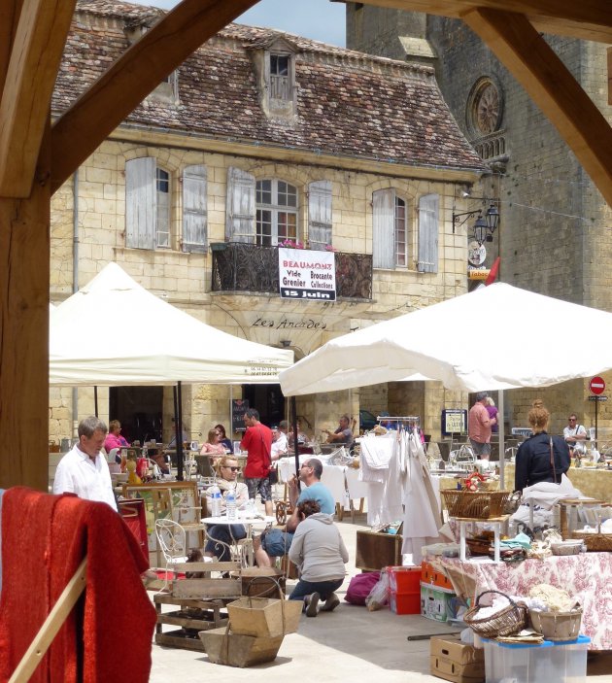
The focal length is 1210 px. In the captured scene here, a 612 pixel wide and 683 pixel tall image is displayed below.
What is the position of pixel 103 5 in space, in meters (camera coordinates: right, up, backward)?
(-4.00, 6.63, -23.91)

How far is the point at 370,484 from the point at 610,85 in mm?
8246

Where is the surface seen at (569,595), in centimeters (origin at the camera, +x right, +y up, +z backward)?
(159, -153, -729)

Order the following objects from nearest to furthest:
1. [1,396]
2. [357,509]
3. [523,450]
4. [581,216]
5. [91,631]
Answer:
[91,631] → [1,396] → [523,450] → [357,509] → [581,216]

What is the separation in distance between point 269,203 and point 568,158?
877cm

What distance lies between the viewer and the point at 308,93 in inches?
1012

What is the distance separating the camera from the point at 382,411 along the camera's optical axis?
93.1 feet

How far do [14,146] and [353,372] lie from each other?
23.7ft

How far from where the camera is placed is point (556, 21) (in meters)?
5.12

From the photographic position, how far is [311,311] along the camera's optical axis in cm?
2506

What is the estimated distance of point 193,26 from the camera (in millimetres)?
4816

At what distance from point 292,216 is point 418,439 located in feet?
49.7

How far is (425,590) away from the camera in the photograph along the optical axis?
8.81 m

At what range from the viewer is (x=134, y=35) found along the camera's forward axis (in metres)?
23.7

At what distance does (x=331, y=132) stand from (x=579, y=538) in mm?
18610

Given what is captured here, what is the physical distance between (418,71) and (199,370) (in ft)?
59.8

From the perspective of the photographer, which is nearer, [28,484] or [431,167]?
[28,484]

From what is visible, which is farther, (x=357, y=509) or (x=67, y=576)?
(x=357, y=509)

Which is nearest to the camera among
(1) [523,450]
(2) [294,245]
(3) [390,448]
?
(1) [523,450]

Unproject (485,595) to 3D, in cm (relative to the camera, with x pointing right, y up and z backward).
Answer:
(105, -149, -712)

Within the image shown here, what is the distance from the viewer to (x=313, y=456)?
17.0 m

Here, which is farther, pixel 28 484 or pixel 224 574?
pixel 224 574

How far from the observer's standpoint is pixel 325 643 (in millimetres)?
8023
